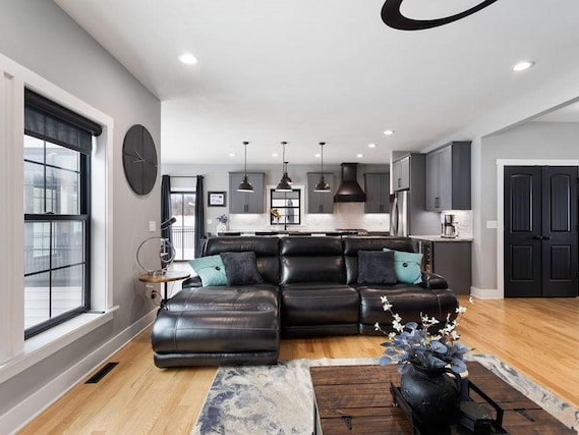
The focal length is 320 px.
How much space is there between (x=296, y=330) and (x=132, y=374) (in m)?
1.49

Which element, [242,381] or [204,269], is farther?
[204,269]

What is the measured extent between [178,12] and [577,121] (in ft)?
19.3

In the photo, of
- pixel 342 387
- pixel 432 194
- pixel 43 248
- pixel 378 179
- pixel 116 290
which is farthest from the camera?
pixel 378 179

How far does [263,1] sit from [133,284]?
2880 millimetres

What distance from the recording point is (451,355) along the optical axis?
1.30 m

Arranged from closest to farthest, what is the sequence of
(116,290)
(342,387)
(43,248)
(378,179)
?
(342,387) < (43,248) < (116,290) < (378,179)

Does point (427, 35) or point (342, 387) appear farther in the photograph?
point (427, 35)

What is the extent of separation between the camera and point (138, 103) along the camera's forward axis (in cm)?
353

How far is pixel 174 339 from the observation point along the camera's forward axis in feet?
8.34

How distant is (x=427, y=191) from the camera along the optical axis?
6.18 metres

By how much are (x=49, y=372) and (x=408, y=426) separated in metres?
2.30

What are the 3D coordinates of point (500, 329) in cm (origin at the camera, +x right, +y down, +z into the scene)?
(234, 124, 347)

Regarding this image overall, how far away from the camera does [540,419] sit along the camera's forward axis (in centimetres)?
126

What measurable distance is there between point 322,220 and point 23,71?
736 cm

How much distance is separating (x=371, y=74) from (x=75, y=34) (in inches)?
102

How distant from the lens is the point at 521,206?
4.89 metres

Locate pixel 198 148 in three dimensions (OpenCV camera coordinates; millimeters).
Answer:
(-1924, -1478, 6866)

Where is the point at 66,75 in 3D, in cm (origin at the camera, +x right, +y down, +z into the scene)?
(-162, -103, 237)

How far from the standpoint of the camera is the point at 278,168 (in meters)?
8.79

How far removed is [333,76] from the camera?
333 cm

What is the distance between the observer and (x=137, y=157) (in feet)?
11.3
